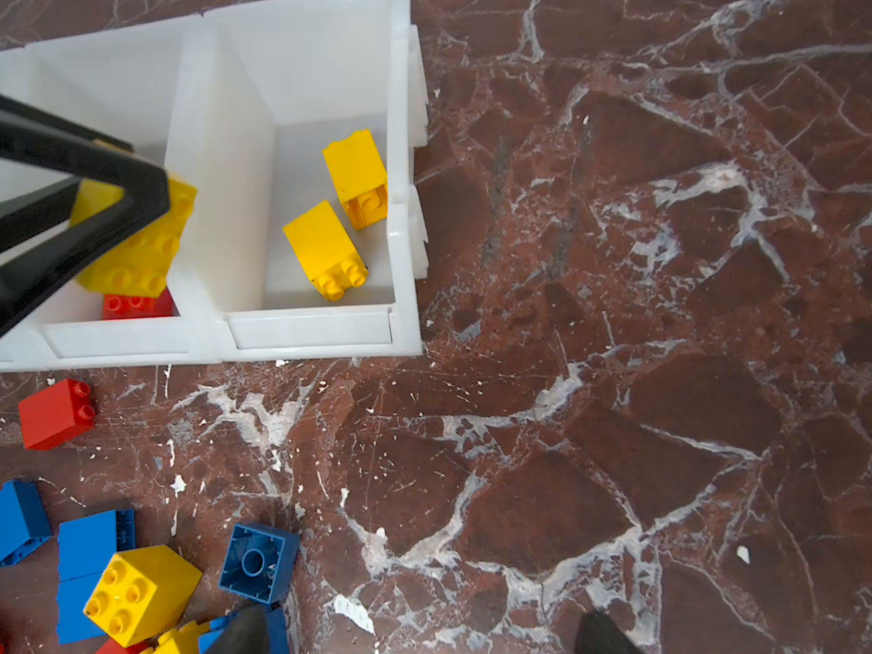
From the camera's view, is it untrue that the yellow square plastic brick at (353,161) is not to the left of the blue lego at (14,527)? no
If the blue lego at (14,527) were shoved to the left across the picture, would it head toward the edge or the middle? the edge
